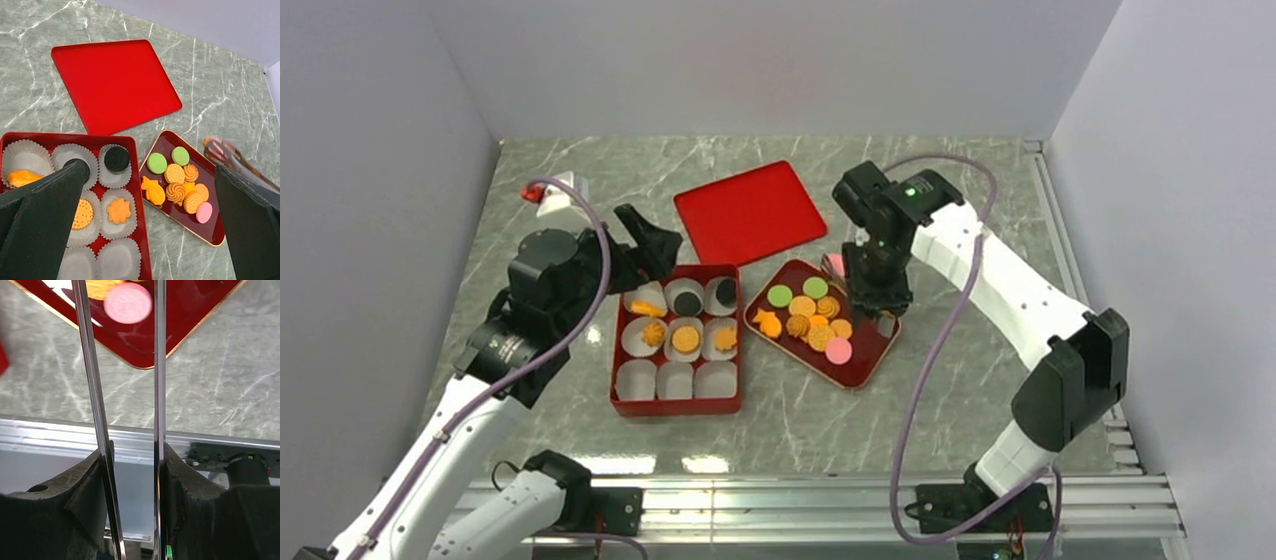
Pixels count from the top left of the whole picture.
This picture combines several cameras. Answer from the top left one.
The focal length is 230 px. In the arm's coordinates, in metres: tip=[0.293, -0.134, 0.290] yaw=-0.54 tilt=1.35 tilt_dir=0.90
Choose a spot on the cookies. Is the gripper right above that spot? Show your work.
Cookies: pixel (174, 175)
Where the gripper would land: (66, 213)
Gap right in the image ~ 0.198 m
Gap up in the image ~ 0.092 m
Image right, in the arm's axes = (cos(yaw), sin(yaw)) = (cos(-0.54), sin(-0.54)) = (0.858, -0.514)
Image up, in the arm's axes = (-sin(yaw), cos(yaw)) = (0.514, 0.858)
Move = gap right * image right + gap up * image up = 0.198 * (0.858, -0.514) + 0.092 * (0.514, 0.858) = (0.217, -0.023) m
Goal = tip + move = (0.293, -0.134) + (0.217, -0.023) = (0.510, -0.157) m
Distance to move = sqrt(0.217**2 + (-0.023)**2) = 0.218 m
Lined up (within 0.02 m)? 0.218 >= 0.02, so no
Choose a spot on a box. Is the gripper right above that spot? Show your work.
Box: pixel (59, 136)
Where the gripper would land: (66, 213)
Gap right in the image ~ -0.038 m
Gap up in the image ~ 0.107 m
Image right, in the arm's axes = (cos(yaw), sin(yaw)) = (cos(-0.54), sin(-0.54)) = (0.858, -0.514)
Image up, in the arm's axes = (-sin(yaw), cos(yaw)) = (0.514, 0.858)
Move = gap right * image right + gap up * image up = -0.038 * (0.858, -0.514) + 0.107 * (0.514, 0.858) = (0.022, 0.111) m
Goal = tip + move = (0.293, -0.134) + (0.022, 0.111) = (0.315, -0.023) m
Distance to move = sqrt(0.022**2 + 0.111**2) = 0.113 m
Lined up (within 0.02 m)? 0.113 >= 0.02, so no
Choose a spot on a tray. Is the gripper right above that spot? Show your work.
Tray: pixel (215, 230)
Where the gripper would land: (66, 213)
Gap right in the image ~ 0.316 m
Gap up in the image ~ -0.011 m
Image right, in the arm's axes = (cos(yaw), sin(yaw)) = (cos(-0.54), sin(-0.54)) = (0.858, -0.514)
Image up, in the arm's axes = (-sin(yaw), cos(yaw)) = (0.514, 0.858)
Move = gap right * image right + gap up * image up = 0.316 * (0.858, -0.514) + (-0.011) * (0.514, 0.858) = (0.265, -0.172) m
Goal = tip + move = (0.293, -0.134) + (0.265, -0.172) = (0.558, -0.306) m
Distance to move = sqrt(0.265**2 + (-0.172)**2) = 0.316 m
Lined up (within 0.02 m)? 0.316 >= 0.02, so no
